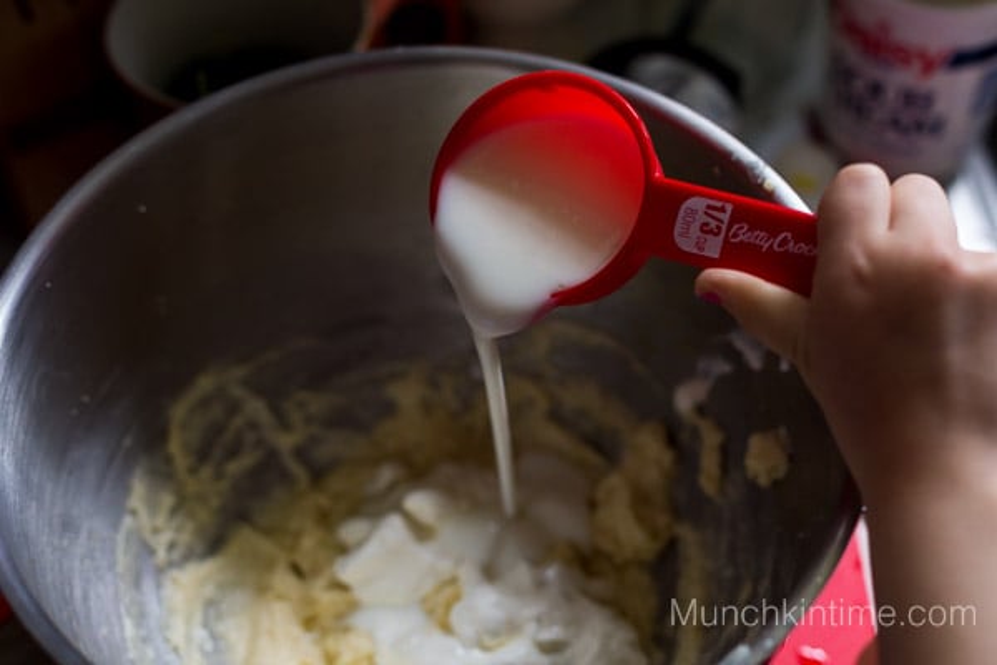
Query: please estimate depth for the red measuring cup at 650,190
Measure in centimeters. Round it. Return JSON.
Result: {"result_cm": 45}
